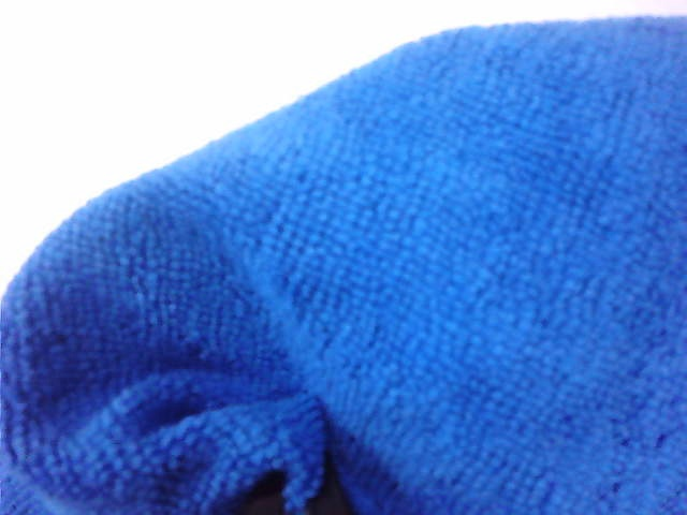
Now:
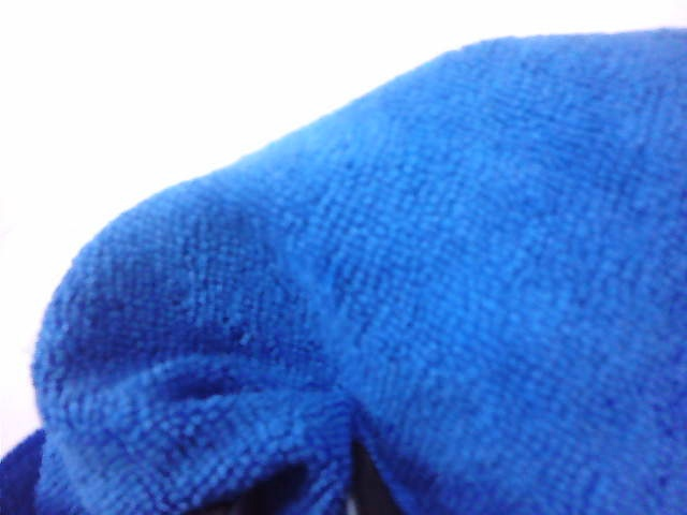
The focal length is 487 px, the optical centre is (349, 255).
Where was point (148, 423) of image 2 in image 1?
moved
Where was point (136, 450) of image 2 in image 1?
moved
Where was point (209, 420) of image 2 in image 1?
moved
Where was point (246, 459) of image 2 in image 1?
moved
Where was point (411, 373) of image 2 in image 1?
moved
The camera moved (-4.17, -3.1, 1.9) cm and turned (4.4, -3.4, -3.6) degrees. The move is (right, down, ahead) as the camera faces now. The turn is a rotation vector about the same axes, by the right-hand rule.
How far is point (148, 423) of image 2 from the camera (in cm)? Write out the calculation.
Same point in image 1: it moved, so can't triangulate
Estimated depth ≈ 7.7 cm
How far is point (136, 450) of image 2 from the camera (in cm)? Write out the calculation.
Same point in image 1: it moved, so can't triangulate
Estimated depth ≈ 7.6 cm
